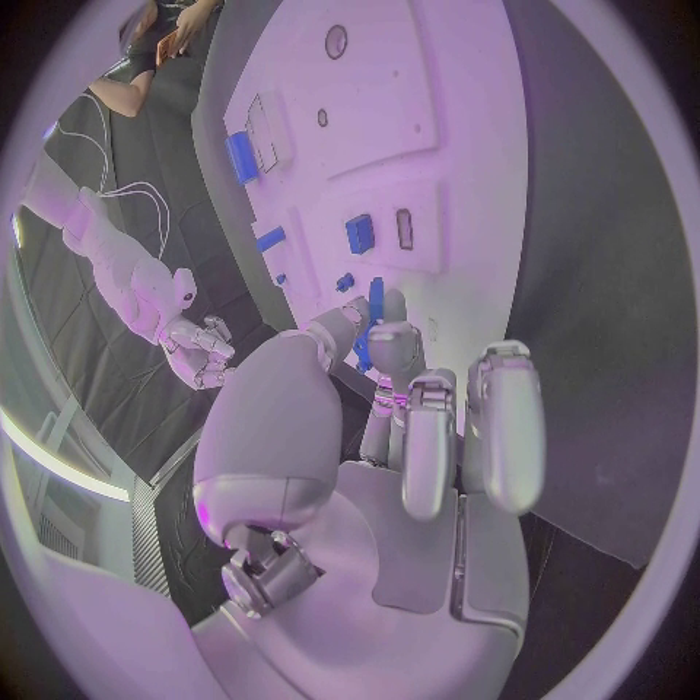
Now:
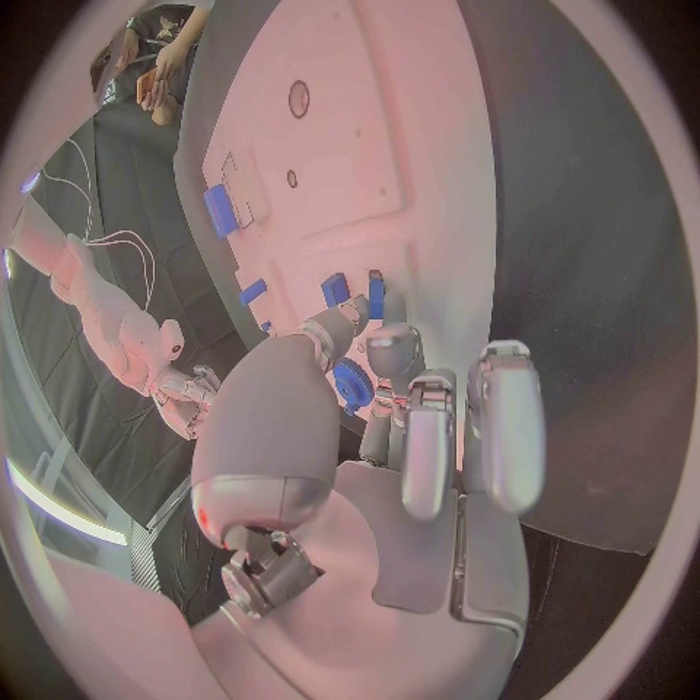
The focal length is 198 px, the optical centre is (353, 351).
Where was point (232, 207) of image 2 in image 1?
[254, 154]
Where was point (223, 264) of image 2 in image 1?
[239, 218]
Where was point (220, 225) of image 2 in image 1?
[241, 171]
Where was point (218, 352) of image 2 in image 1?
[228, 311]
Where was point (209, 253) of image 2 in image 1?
[225, 208]
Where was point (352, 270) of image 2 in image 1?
[379, 211]
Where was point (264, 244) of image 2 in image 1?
[286, 190]
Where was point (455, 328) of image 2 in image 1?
[482, 277]
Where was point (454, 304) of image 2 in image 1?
[482, 250]
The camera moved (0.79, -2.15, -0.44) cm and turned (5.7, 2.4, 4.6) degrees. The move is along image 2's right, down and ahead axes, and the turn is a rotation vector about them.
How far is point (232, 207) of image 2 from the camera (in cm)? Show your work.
Same point in image 1: (254, 154)
Lens distortion: too large to triangulate
Estimated depth ≈ 21.3 cm
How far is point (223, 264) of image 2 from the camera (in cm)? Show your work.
Same point in image 1: (239, 218)
Lens distortion: too large to triangulate
Estimated depth ≈ 39.4 cm
